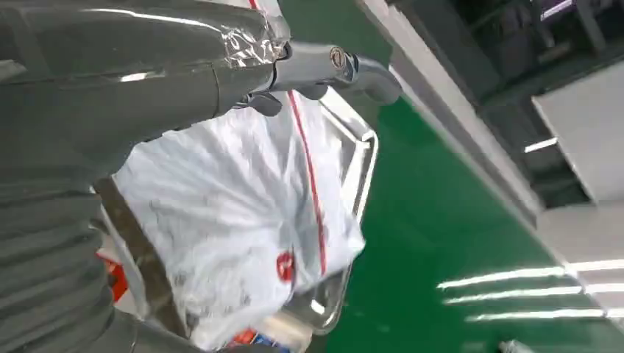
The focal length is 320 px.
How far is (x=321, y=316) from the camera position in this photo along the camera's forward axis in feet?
0.840

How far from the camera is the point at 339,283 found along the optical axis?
0.278m

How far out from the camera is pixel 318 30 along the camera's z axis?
463 millimetres

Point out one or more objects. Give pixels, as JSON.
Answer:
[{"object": "parcel", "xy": [243, 213]}]

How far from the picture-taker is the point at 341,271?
0.283m

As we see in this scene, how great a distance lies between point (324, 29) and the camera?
480 mm

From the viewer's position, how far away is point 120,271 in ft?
0.607
